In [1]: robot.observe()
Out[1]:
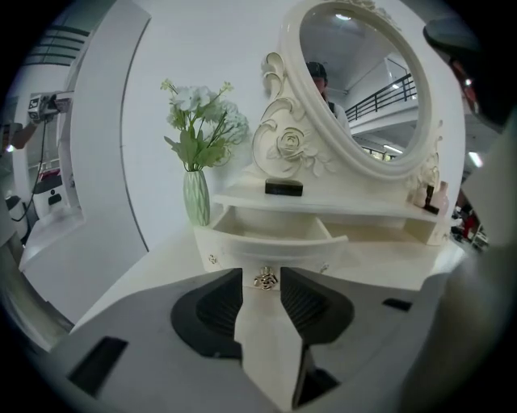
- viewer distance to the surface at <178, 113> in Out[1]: 16.8 centimetres.
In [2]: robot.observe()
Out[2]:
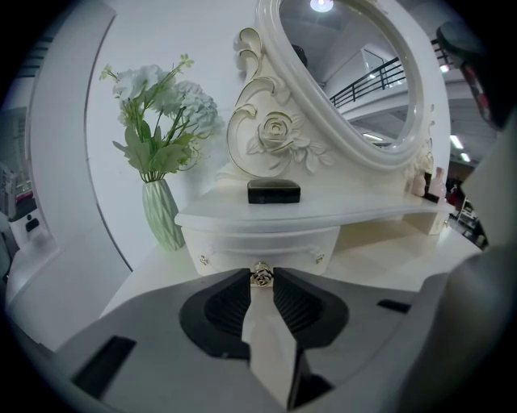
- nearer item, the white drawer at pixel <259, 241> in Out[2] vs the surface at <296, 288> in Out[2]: The surface at <296, 288> in Out[2].
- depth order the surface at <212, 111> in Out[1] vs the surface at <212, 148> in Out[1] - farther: The surface at <212, 148> in Out[1].
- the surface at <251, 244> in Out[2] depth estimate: 11.5 centimetres.
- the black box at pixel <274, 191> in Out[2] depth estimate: 14.2 centimetres.
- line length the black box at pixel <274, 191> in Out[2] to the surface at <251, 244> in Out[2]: 6.6 centimetres.
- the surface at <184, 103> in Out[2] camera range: 9.3 centimetres.
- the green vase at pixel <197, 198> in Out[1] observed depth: 23.0 centimetres.
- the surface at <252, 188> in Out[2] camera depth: 14.4 centimetres.
